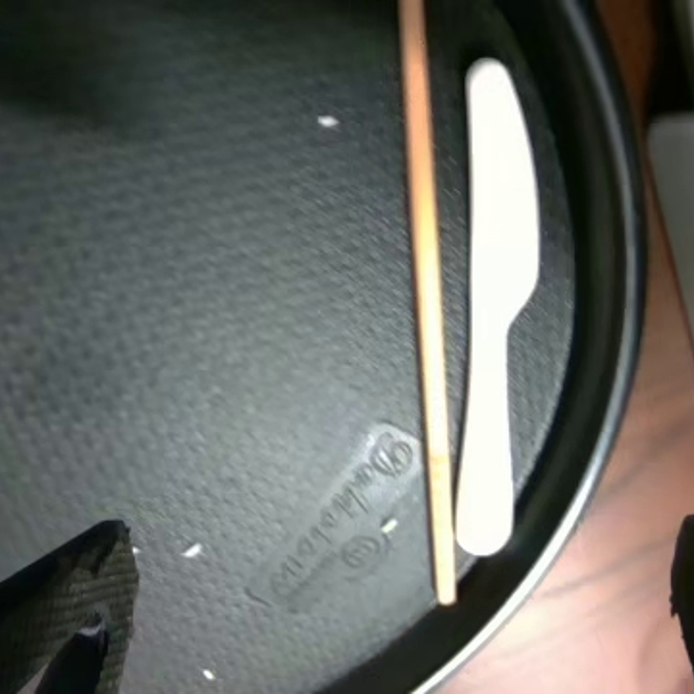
**Question:** How much approach distance remains between the fingertips and the chopstick at (417, 99)? A rough figure will do. Use a full sentence.
**Answer:** Projected onto the approach axis, the distance from the fingertips to the chopstick at (417, 99) comes to 116 mm.

**Question:** How much approach distance remains between the fingertips and the round tray at (105, 288)? A rough figure will do. Use a full sentence.
**Answer:** Projected onto the approach axis, the distance from the fingertips to the round tray at (105, 288) comes to 94 mm.

**Question:** In the gripper's own coordinates, how far up or down is the chopstick at (417, 99) from its approach axis? A rough figure will do. Use a full sentence.
**Answer:** According to the wrist camera, the chopstick at (417, 99) sits relative to the claw's center line at 61 mm up.

**Question:** State the lateral offset of the chopstick at (417, 99) with respect to the gripper tips. A rough figure will do. Use a full sentence.
**Answer:** The TCP must translate sideways to align with the chopstick at (417, 99), by 3 mm right.

**Question:** What move in the plane normal to the approach direction makes the tool tip face the round tray at (105, 288) head-on? A rough figure will do. Use a full sentence.
**Answer:** In the plane at right angles to the fingers, the tool must move to align with the round tray at (105, 288) by 85 mm left and 12 mm up.

